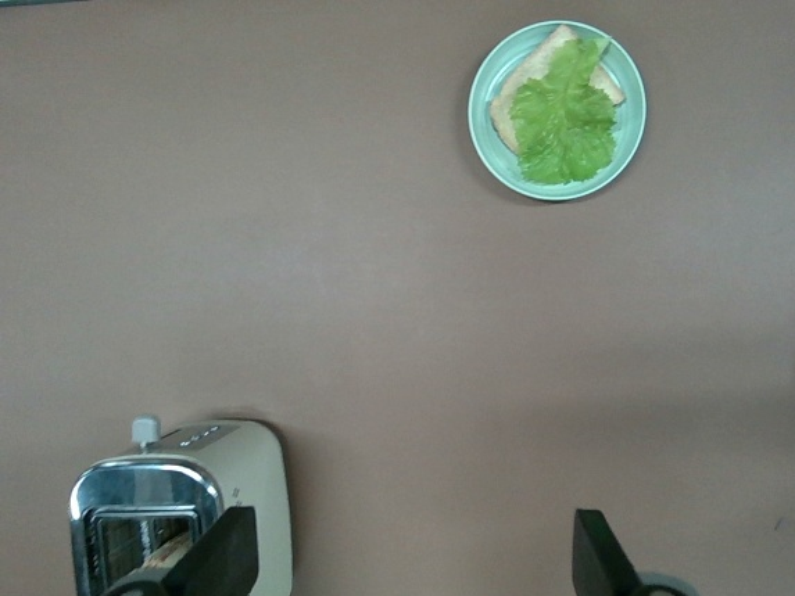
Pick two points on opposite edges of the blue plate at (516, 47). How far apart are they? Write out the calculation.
Actual size ~ 20.0 cm
Edges: (469, 110), (645, 110)
Size in the image = 645 - 469 = 176 px
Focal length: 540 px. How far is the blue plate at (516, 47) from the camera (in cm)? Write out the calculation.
Distance = focal length * actual size / size in the image = 540 * 20.0 / 176 = 61.4 cm
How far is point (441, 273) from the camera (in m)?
0.646
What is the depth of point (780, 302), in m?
0.632
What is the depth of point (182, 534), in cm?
51.9
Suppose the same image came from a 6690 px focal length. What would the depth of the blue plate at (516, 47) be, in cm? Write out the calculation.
Distance = focal length * actual size / size in the image = 6690 * 20.0 / 176 = 760.2 cm
